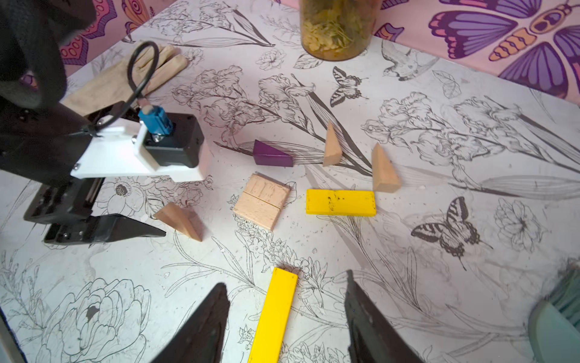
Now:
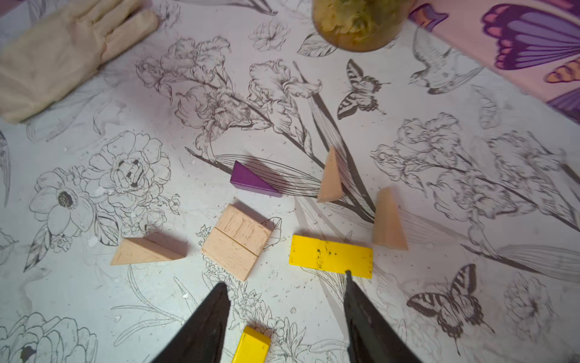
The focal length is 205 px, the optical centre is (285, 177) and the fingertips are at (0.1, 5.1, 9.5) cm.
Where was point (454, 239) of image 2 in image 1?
[442, 180]
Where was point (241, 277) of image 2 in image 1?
[268, 227]
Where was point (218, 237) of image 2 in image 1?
[246, 198]
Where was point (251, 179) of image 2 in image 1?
[270, 151]
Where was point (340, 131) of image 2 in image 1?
[334, 115]
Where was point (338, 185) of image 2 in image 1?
[338, 151]
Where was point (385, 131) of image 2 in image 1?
[369, 110]
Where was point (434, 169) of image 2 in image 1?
[415, 131]
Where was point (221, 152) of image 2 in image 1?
[242, 141]
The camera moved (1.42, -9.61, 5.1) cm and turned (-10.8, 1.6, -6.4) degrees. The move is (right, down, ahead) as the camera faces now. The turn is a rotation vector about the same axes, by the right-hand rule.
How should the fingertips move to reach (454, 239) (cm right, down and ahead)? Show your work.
In image 1: (442, 180)
Lens distortion: small
Without the rotation = (442, 180) rotated by (10.8, -1.6, 6.4) degrees = (435, 159)
Shift in y = 159 − 239 = -80 px
Pixels from centre = 159 − 177 = -18 px
Depth = (focal length × move down − pixels from centre × move ahead) / shift = (205 × (-9.61) − (-18) × 5.1) / (-80) = (-1970.05 − (-91.8)) / (-80) = -1878.25 / (-80) = 23.5 cm
Right of the camera ≈ 19.5 cm
Down from the camera ≈ 6.6 cm
From the fingertips = (right, down, depth) − fingertips = (19.5, 6.6, 23.5) − (0.1, 5.1, 9.5) = (19.4, 1.5, 14.0) cm
Between the fingers? no
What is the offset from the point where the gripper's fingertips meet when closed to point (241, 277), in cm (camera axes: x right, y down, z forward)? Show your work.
In image 1: (268, 227)
Lens distortion: small
Without the rotation = (268, 227) rotated by (10.8, -1.6, 6.4) degrees = (260, 185)
Shift in y = 185 − 277 = -92 px
Pixels from centre = 185 − 177 = 8 px
Depth = (focal length × move down − pixels from centre × move ahead) / shift = (205 × (-9.61) − 8 × 5.1) / (-92) = (-1970.05 − 40.8) / (-92) = -2010.85 / (-92) = 21.9 cm
Right of the camera ≈ -4.7 cm
Down from the camera ≈ 10.0 cm
From the fingertips = (right, down, depth) − fingertips = (-4.7, 10.0, 21.9) − (0.1, 5.1, 9.5) = (-4.8, 4.9, 12.4) cm
Between the fingers? no
